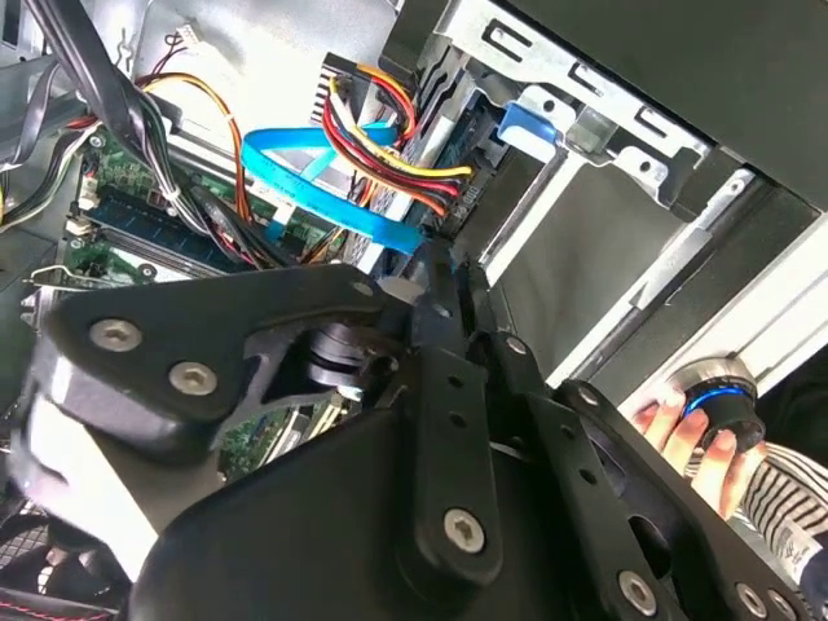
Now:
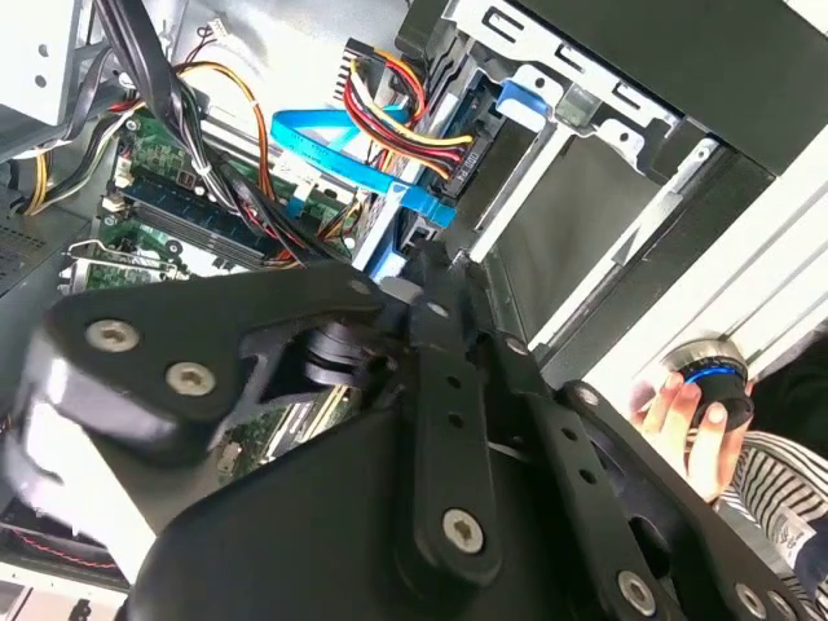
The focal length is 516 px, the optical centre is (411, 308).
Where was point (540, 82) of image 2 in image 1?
[549, 105]
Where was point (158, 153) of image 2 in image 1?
[126, 171]
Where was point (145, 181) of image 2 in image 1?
[113, 202]
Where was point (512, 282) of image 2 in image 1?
[512, 308]
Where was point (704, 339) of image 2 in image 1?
[712, 357]
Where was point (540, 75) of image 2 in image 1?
[549, 97]
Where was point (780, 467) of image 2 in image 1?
[784, 478]
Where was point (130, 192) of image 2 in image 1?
[95, 215]
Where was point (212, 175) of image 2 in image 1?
[181, 199]
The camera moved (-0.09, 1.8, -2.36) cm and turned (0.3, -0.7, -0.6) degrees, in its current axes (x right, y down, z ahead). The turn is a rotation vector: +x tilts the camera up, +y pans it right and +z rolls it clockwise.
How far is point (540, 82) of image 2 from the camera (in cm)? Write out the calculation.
In image 1: (549, 105)
Lens distortion: small
With the camera's turn undone = (549, 105) rotated by (-0.3, 0.7, 0.6) degrees = (558, 109)
Disparity in y = 109 − 82 = 27 px
Pixels from centre = 109 − 308 = -199 px
Depth = (focal length × move down − pixels from centre × move ahead) ÷ disparity = (516 × 1.8 − (-199) × (-2.36)) ÷ 27 = (928.8 − 469.64) ÷ 27 = 459.16 ÷ 27 = 17.0 cm
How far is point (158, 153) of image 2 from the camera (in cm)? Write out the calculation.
In image 1: (126, 171)
Lens distortion: small
With the camera's turn undone = (126, 171) rotated by (-0.3, 0.7, 0.6) degrees = (136, 172)
Disparity in x = 136 − 158 = -22 px
Pixels from centre = 136 − 411 = -275 px
Depth = (focal length × move right − pixels from centre × move ahead) ÷ disparity = (516 × (-0.09) − (-275) × (-2.36)) ÷ (-22) = (-46.44 − 649) ÷ (-22) = -695.44 ÷ (-22) = 31.6 cm
